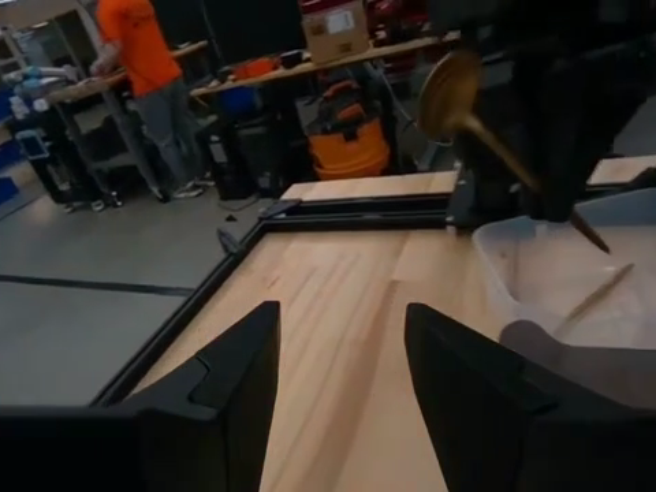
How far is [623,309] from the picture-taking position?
43.0 cm

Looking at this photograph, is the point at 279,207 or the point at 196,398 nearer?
the point at 196,398

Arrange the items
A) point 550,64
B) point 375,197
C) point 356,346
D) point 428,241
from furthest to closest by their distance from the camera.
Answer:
point 375,197 → point 428,241 → point 356,346 → point 550,64

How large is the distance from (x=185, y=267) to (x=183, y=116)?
4.389 ft

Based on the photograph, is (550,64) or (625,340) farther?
(625,340)

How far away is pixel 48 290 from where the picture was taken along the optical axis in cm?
280.2

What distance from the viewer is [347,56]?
2.562 m

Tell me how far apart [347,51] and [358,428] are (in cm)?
251.2

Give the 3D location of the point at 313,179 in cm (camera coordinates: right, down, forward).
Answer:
(-10.3, -46.1, 308.9)

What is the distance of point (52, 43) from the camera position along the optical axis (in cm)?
446.7

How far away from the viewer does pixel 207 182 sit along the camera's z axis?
3.647m

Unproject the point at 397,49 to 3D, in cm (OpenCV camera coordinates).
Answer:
(37.8, -108.0, 245.4)

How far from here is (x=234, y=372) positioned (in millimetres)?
68

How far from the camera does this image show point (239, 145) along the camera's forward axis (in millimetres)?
3049

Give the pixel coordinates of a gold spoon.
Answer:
(457, 93)

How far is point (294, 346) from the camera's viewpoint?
19.73 inches

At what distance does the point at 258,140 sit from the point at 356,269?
249.1cm

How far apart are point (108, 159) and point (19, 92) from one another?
857 mm
